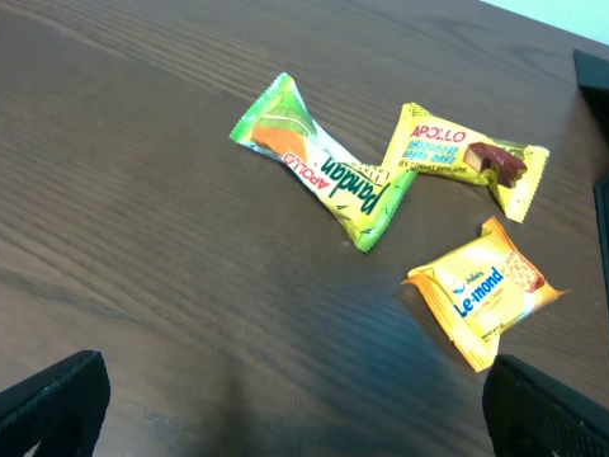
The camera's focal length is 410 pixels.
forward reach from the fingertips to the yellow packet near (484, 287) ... 11.2 cm.
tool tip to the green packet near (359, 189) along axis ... 15.5 cm.
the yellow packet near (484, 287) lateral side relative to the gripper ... Right.
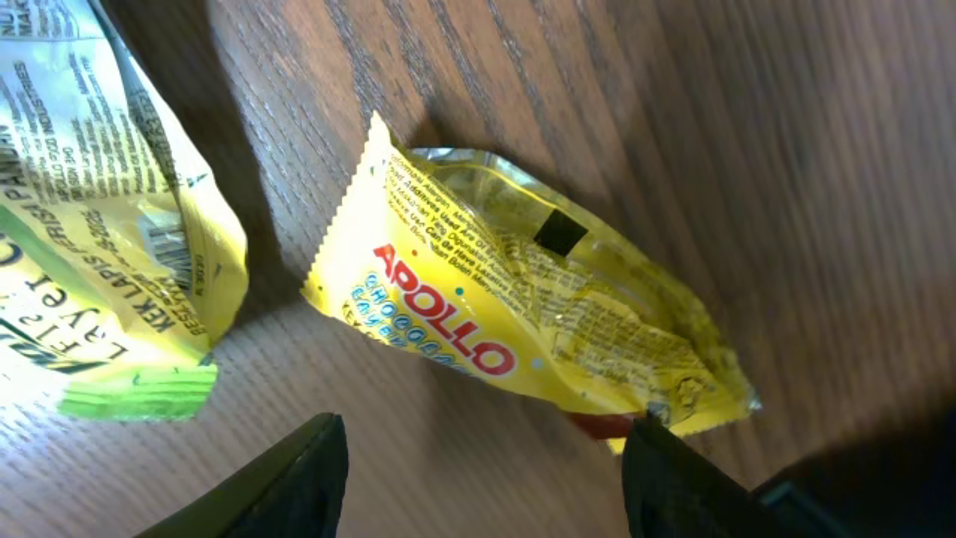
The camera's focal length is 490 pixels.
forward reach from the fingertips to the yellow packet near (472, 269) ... 1.5 cm.
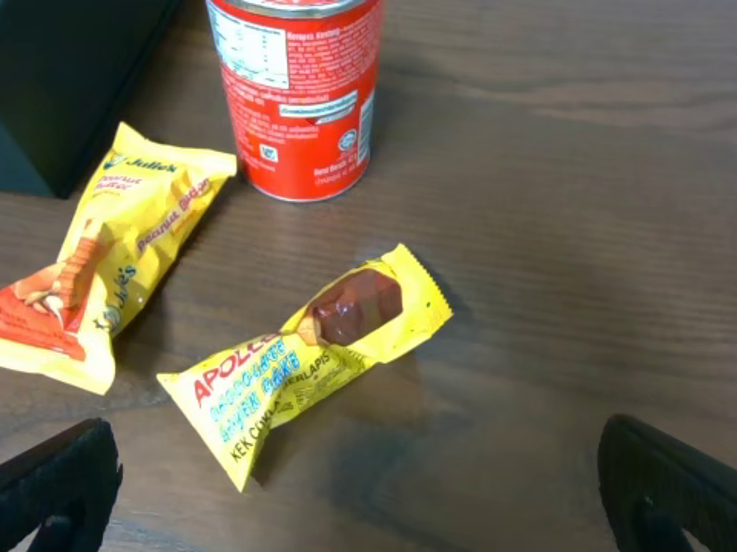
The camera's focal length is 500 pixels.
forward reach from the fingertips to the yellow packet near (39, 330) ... 7.8 cm.
